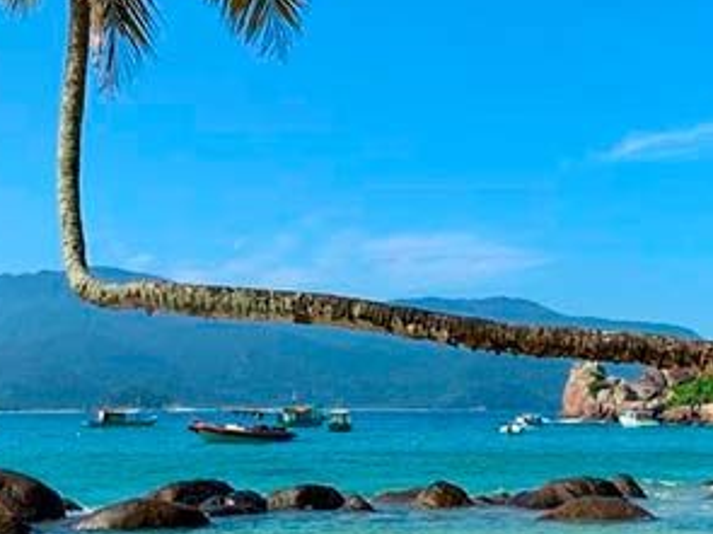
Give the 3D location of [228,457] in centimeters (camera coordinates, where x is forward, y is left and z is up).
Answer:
(5927, 585, -854)

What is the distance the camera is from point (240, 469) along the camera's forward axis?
162 feet

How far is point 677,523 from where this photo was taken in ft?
77.5

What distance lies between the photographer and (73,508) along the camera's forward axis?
1044 inches

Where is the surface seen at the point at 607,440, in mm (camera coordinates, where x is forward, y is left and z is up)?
(76172, -14220, -9778)

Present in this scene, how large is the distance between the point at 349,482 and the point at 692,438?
39077 millimetres

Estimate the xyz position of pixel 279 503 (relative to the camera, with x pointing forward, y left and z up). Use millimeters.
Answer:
(27366, 1639, -4866)

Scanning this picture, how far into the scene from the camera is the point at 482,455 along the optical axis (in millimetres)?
62527

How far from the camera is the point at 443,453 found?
214ft

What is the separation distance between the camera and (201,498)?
27385 millimetres

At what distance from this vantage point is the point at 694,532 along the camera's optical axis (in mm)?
21678

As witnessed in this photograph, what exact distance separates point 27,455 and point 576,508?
44.5 m

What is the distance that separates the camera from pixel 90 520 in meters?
22.7

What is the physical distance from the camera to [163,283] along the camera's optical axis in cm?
741

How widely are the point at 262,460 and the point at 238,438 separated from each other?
18.6m

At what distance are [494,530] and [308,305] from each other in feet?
54.3
